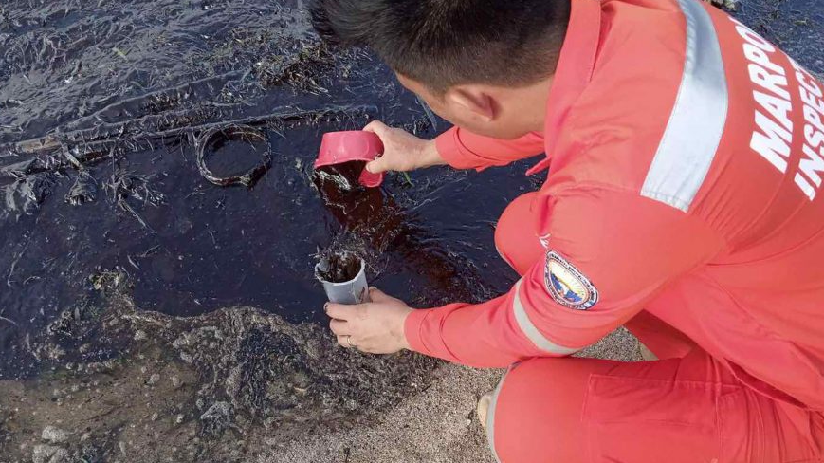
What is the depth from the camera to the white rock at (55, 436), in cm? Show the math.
Opposite edges: (41, 431), (67, 439)
Actual size across the line of sight ≈ 8.8 cm
Size in the image = √((67 − 41)² + (439 − 431)²) = 27 px
Focal length ≈ 630 px
Distance from the camera = focal length × actual size ÷ size in the image = 630 × 8.8 ÷ 27 = 205.3 cm
